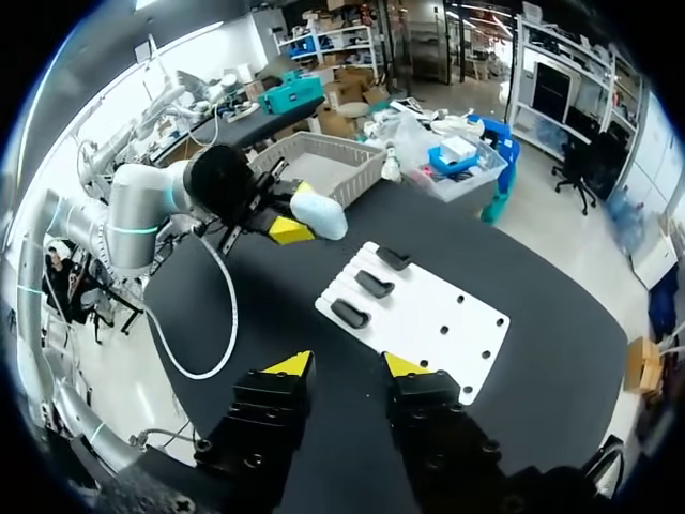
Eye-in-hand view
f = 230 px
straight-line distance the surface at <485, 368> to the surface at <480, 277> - 16 cm.
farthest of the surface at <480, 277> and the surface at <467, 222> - The surface at <467, 222>.
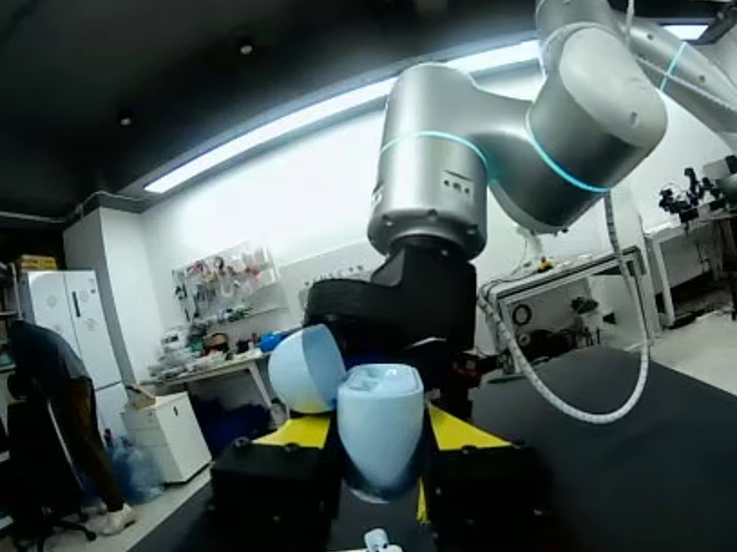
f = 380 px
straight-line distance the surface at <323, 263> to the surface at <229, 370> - 120 cm.
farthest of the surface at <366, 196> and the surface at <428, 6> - The surface at <366, 196>.
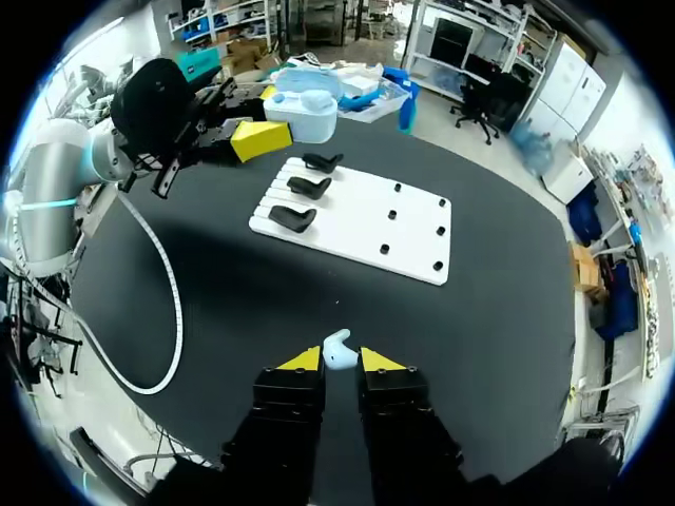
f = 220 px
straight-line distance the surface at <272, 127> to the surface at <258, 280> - 21 cm.
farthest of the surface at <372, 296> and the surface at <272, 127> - The surface at <372, 296>.
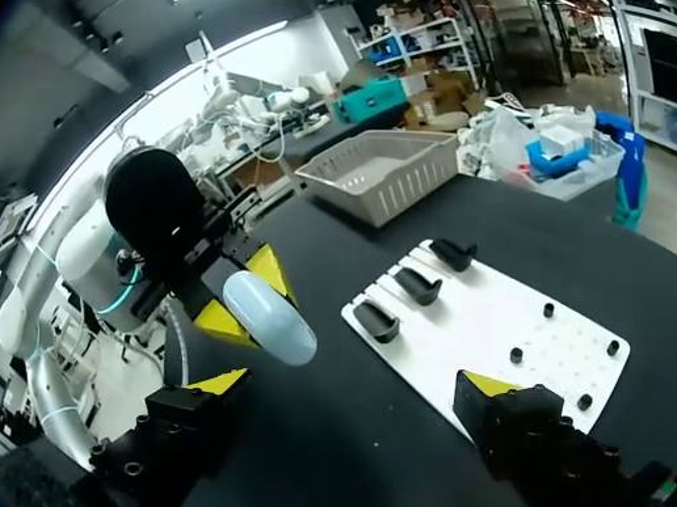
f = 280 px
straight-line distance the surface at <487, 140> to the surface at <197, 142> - 146 cm.
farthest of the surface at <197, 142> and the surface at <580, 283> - The surface at <197, 142>.
